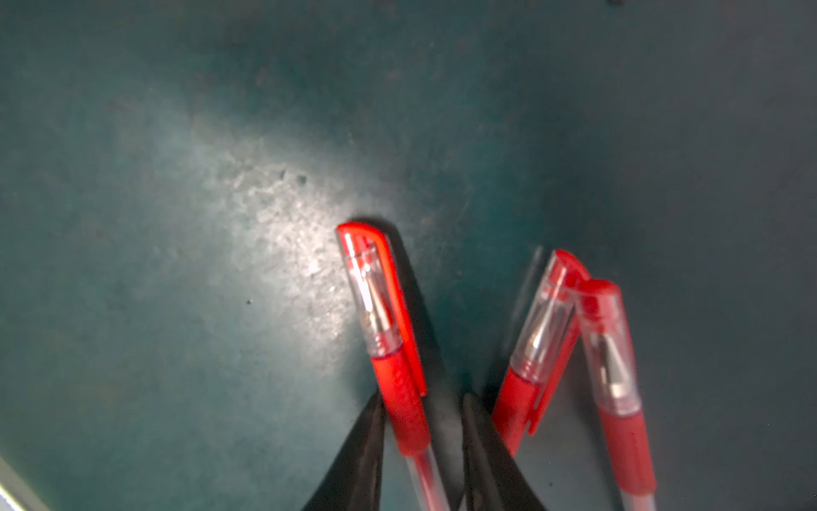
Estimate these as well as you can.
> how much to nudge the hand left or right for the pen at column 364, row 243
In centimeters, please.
It comes to 1.5 centimeters to the left.
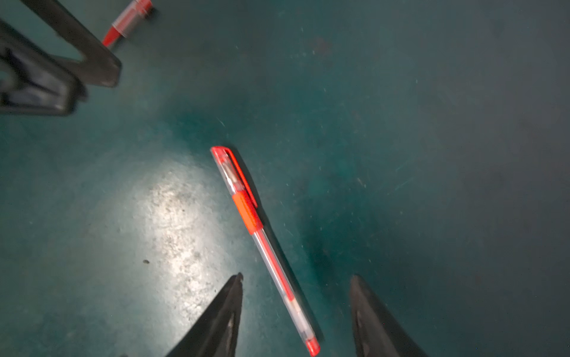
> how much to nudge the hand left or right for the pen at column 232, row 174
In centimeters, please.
It comes to 4.4 centimeters to the left.
